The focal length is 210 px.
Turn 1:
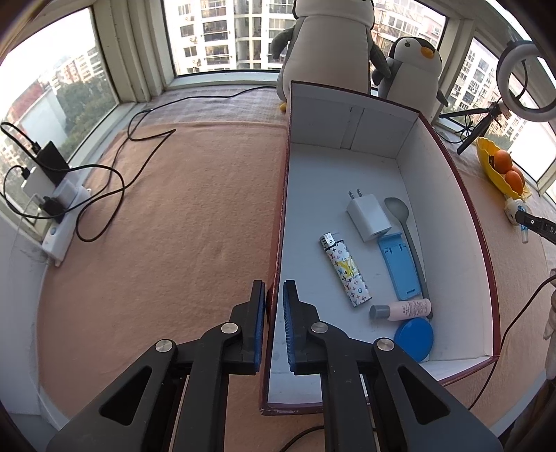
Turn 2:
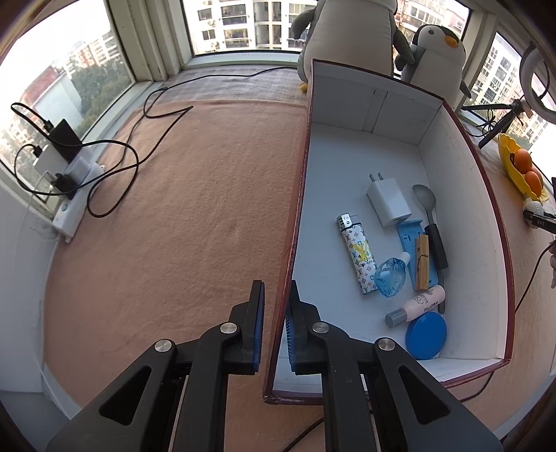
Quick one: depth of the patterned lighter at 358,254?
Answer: approx. 0.190 m
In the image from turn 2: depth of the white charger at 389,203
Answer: approx. 0.198 m
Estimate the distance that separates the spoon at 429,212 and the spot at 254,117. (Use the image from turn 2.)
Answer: approx. 0.277 m
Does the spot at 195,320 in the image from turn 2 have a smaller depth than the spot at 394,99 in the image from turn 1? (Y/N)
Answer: Y
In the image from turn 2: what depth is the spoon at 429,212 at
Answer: approx. 0.216 m
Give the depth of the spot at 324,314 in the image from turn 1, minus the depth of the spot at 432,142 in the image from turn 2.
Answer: -0.032 m
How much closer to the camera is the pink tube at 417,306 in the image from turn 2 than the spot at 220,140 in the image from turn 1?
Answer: 0.145 m
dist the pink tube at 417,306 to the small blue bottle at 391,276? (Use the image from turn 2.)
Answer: approx. 0.044 m
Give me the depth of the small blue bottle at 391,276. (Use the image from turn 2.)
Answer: approx. 0.164 m
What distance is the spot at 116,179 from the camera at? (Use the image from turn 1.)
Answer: approx. 0.267 m
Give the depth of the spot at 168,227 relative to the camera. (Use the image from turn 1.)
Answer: approx. 0.231 m
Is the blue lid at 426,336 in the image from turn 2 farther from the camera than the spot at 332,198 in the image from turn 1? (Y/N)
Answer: N
